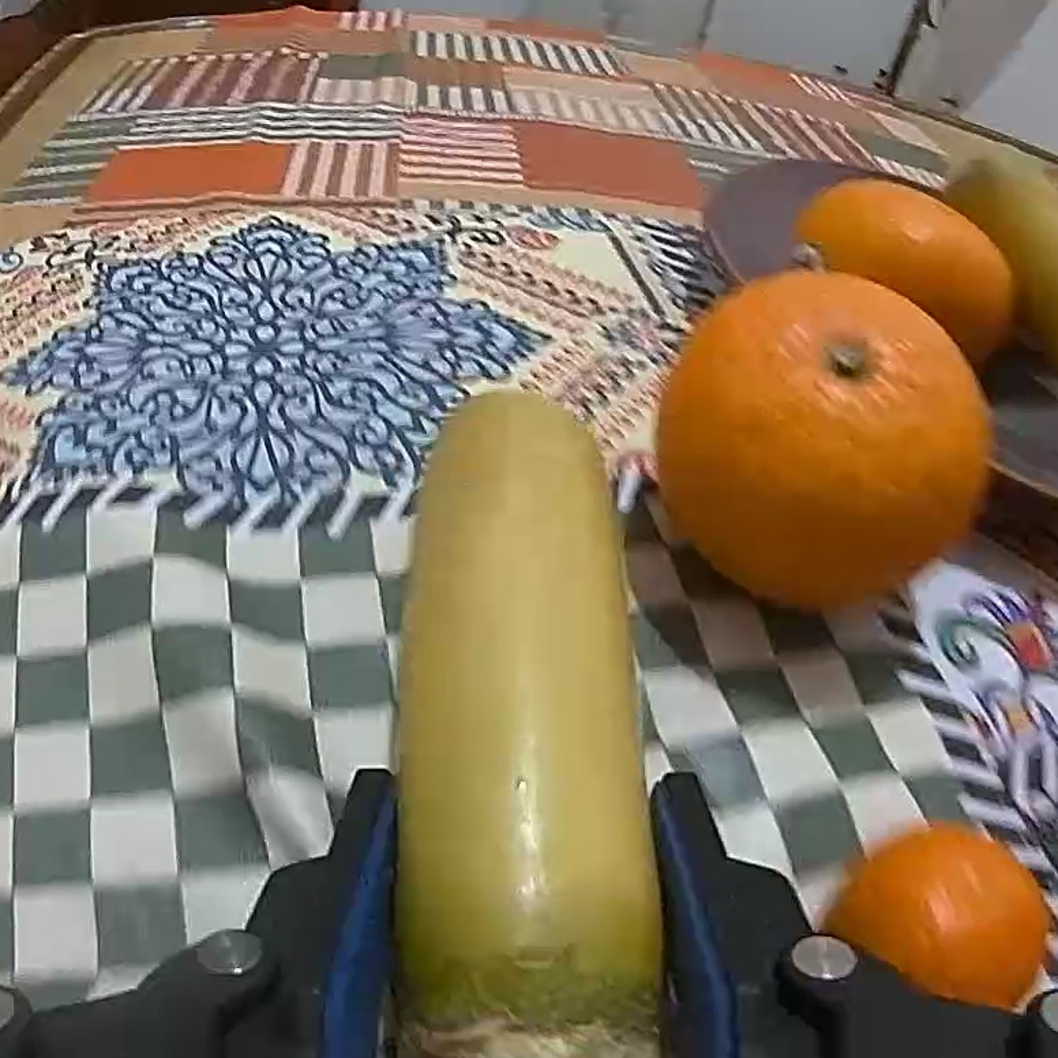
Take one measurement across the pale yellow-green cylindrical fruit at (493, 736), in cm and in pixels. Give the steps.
Physical size ≈ 3.4 cm
Edge pixels: (396, 740), (643, 731)
Size in the image = √((643 - 396)² + (740 - 731)²) = 247 px
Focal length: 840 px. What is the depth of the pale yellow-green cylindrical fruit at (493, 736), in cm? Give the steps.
Distance from the camera = focal length × physical size / size in the image = 840 × 3.4 / 247 = 11.6 cm
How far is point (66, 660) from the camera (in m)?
0.133
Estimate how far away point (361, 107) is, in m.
0.754
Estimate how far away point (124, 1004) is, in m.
0.072
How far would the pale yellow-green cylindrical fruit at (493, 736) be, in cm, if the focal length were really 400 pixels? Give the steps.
Distance from the camera = focal length × physical size / size in the image = 400 × 3.4 / 247 = 5.5 cm
